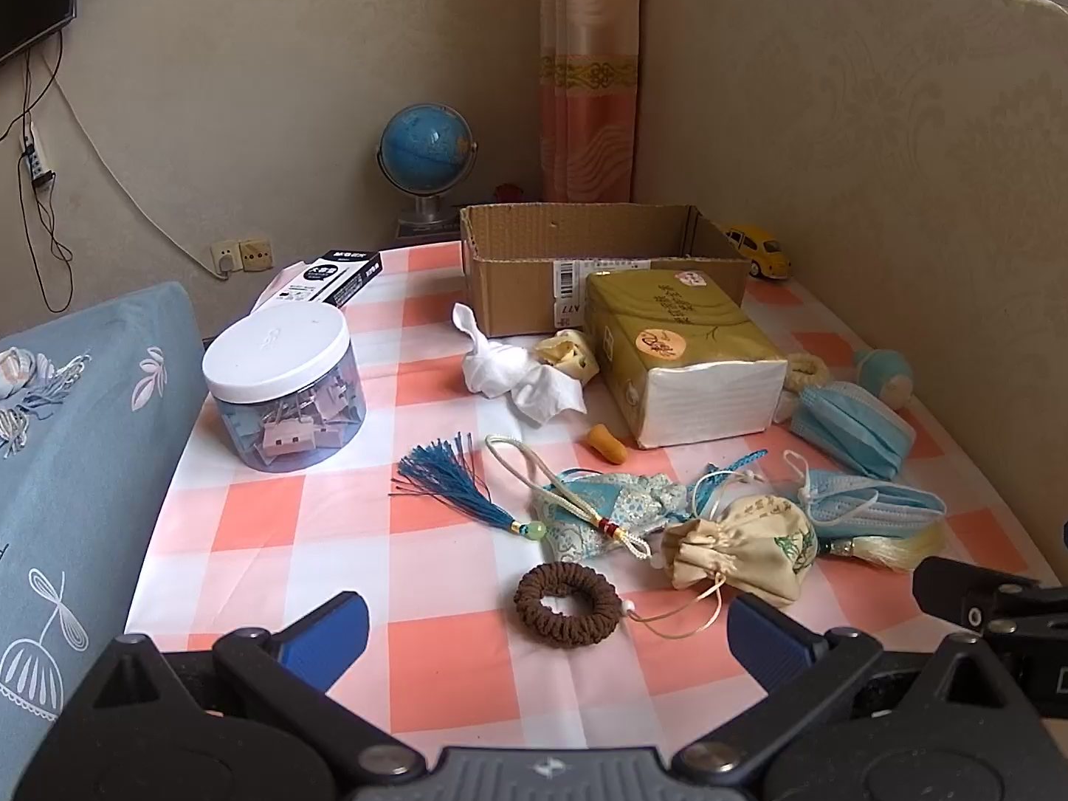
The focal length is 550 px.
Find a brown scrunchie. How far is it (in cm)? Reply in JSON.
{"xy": [561, 579], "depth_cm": 25.3}
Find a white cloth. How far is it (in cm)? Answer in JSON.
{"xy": [495, 369], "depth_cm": 35.1}
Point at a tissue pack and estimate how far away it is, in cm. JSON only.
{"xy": [688, 369], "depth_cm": 30.0}
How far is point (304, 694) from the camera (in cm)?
7.2
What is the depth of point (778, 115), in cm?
49.7
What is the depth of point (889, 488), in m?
0.252
